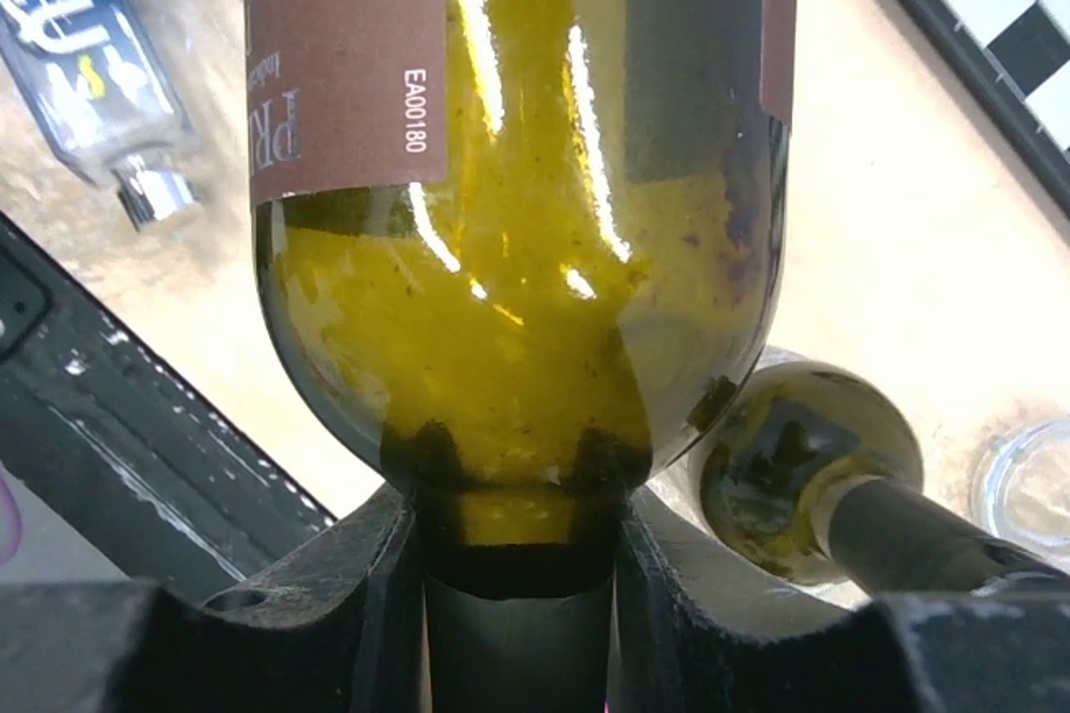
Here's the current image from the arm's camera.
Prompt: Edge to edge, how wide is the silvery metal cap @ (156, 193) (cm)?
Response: About 3.1 cm, judging by the image.

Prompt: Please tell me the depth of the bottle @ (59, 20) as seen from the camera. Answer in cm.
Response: Around 31.5 cm.

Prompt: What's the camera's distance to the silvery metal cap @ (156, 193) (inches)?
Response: 13.4 in, roughly.

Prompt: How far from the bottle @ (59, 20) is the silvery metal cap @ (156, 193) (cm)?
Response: My estimate is 8.1 cm.

